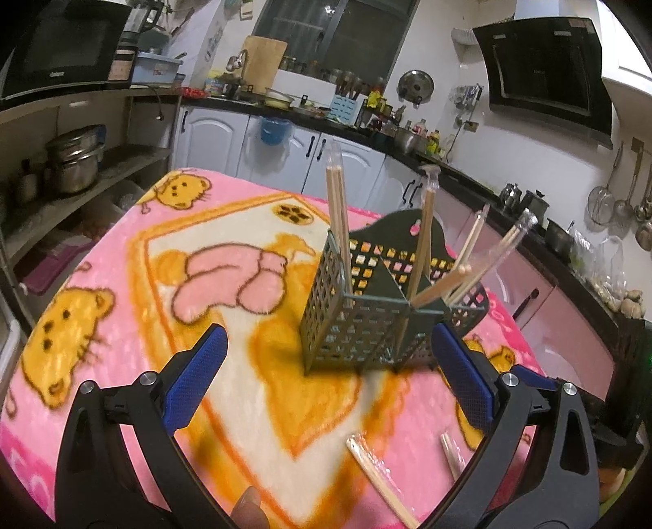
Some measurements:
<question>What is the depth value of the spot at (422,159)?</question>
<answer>about 113.8 cm</answer>
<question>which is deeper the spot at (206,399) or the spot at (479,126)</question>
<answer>the spot at (479,126)</answer>
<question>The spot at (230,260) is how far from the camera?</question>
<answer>about 33.2 cm</answer>
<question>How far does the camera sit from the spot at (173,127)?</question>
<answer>about 106.6 cm</answer>
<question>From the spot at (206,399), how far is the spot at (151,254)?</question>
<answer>about 21.6 cm</answer>
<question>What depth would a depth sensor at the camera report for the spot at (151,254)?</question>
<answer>about 28.2 cm</answer>
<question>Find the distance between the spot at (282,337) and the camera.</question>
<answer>about 25.5 cm</answer>
